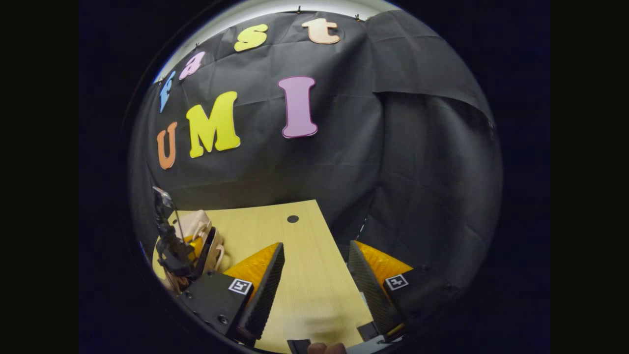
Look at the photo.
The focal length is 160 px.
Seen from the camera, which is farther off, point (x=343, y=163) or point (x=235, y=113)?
point (x=343, y=163)

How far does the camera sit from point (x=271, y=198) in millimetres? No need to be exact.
846 millimeters

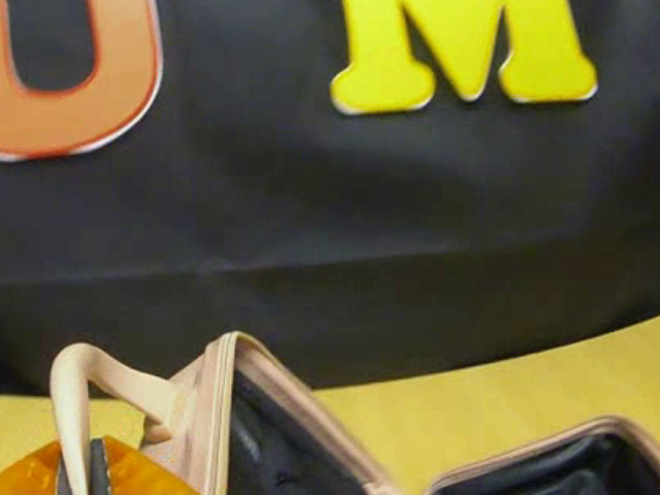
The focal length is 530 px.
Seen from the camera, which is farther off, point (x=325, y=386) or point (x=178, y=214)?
point (x=325, y=386)

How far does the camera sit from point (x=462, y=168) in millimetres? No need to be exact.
554 millimeters

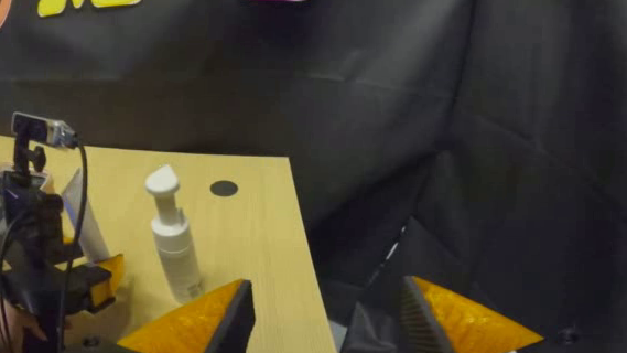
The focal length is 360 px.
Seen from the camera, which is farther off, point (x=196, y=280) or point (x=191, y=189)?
point (x=191, y=189)

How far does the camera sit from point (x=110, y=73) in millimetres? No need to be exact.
692 millimeters

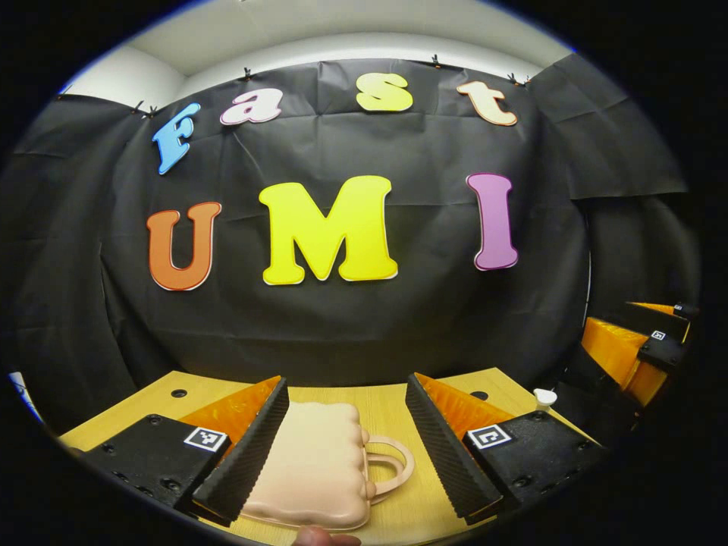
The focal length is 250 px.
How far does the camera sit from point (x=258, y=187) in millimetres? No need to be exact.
567 millimeters

